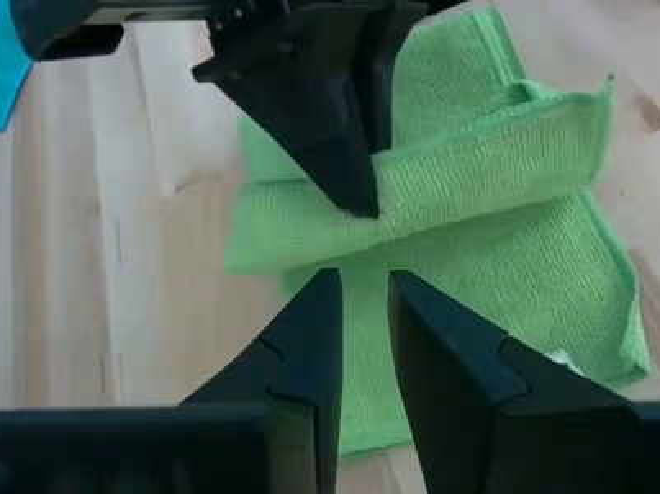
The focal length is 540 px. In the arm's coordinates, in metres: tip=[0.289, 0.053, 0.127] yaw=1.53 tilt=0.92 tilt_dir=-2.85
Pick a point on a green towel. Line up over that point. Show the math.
Green towel: at (560, 278)
Where the gripper would land: (480, 390)
Gap right in the picture ≈ 0.039 m
Gap up in the picture ≈ 0.045 m
Picture right, in the arm's axes = (cos(yaw), sin(yaw)) = (cos(1.53), sin(1.53)) = (0.041, 0.999)
Picture up, in the arm's axes = (-sin(yaw), cos(yaw)) = (-0.999, 0.041)
Move = gap right × picture right + gap up × picture up = 0.039 × (0.041, 0.999) + 0.045 × (-0.999, 0.041) = (-0.043, 0.041) m
New position = tip + move = (0.289, 0.053) + (-0.043, 0.041) = (0.246, 0.094) m
Distance to move = √((-0.043)² + 0.041²) = 0.059 m
Lined up to begin with (within 0.02 m)? 0.059 ≥ 0.02, so no
